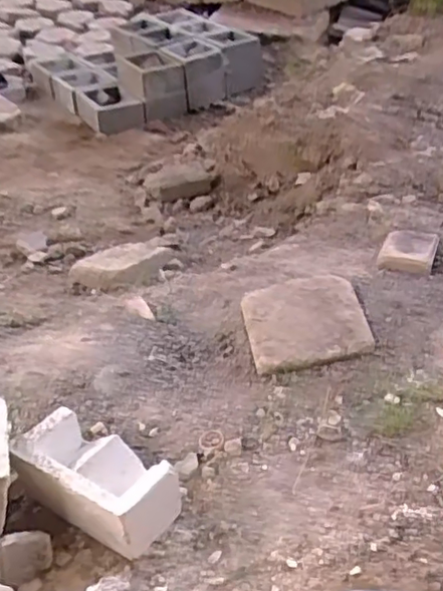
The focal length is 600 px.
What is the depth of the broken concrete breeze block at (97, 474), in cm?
80.2
